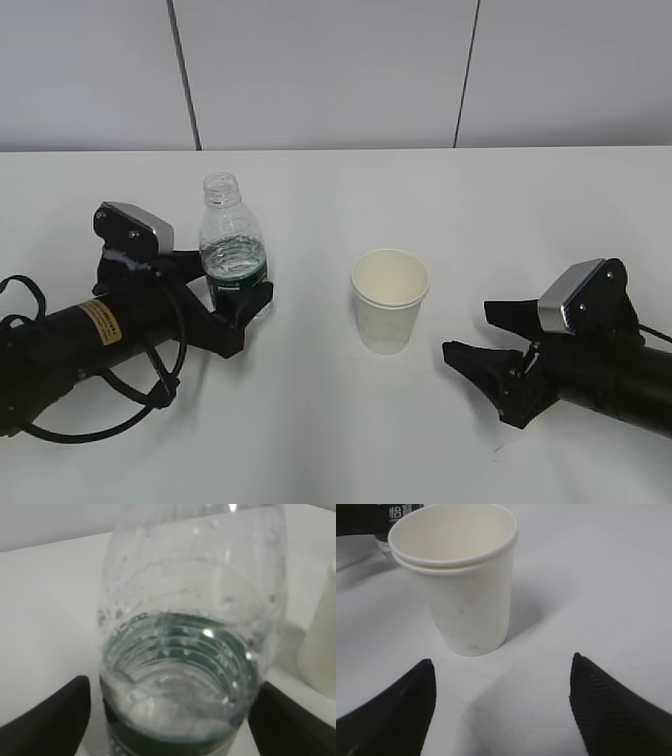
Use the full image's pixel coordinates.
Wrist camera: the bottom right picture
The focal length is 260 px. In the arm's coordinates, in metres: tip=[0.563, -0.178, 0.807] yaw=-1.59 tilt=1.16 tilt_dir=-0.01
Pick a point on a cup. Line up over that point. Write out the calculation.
Cup: at (459, 583)
Spot straight below the gripper: (502, 717)
Gap right in the picture ≈ -0.021 m
Gap up in the picture ≈ 0.039 m
Picture right, in the arm's axes = (cos(yaw), sin(yaw)) = (cos(-1.59), sin(-1.59)) = (-0.019, -1.000)
Picture up, in the arm's axes = (-sin(yaw), cos(yaw)) = (1.000, -0.019)
Move = gap right × picture right + gap up × picture up = -0.021 × (-0.019, -1.000) + 0.039 × (1.000, -0.019) = (0.039, 0.020) m
Goal = tip + move = (0.563, -0.178) + (0.039, 0.020) = (0.602, -0.158) m
Distance to move = √(0.039² + 0.020²) = 0.044 m
Lined up before the move (within 0.02 m)? 0.044 ≥ 0.02, so no
